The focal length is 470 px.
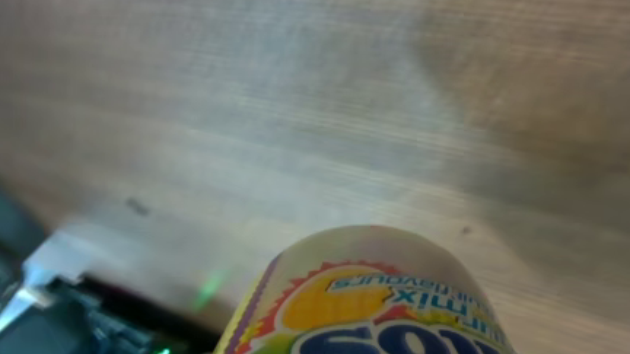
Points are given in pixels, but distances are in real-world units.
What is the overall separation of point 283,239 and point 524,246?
0.109 metres

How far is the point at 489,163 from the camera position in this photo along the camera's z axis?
0.389 ft

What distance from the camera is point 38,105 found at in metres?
0.235

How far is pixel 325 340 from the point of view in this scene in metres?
0.065

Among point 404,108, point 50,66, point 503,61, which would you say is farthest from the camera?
point 50,66

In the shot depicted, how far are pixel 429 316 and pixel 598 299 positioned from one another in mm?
95

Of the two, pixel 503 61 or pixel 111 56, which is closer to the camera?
pixel 503 61

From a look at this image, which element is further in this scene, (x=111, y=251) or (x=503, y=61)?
(x=111, y=251)

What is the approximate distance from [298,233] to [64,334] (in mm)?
360

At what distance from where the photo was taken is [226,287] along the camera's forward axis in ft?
1.007

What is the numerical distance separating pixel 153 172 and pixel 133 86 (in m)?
0.057

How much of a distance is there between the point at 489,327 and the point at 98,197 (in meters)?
0.271

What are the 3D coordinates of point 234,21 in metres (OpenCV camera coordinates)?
(-0.021, -0.041, 0.129)

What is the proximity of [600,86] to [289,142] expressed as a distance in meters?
0.093

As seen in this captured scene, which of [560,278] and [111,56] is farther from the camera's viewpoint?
[111,56]

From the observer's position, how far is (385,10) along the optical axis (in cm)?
10.3

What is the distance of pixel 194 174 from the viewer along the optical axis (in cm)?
20.8

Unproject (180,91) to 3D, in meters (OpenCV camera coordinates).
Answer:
(-0.045, -0.029, 0.167)

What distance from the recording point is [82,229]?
370mm

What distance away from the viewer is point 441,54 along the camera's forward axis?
10.3cm

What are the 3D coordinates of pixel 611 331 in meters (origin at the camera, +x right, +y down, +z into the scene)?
(0.097, 0.051, 0.142)

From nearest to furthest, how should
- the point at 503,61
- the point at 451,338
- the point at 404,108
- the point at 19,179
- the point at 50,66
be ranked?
the point at 451,338 < the point at 503,61 < the point at 404,108 < the point at 50,66 < the point at 19,179

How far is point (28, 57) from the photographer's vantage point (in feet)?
0.666
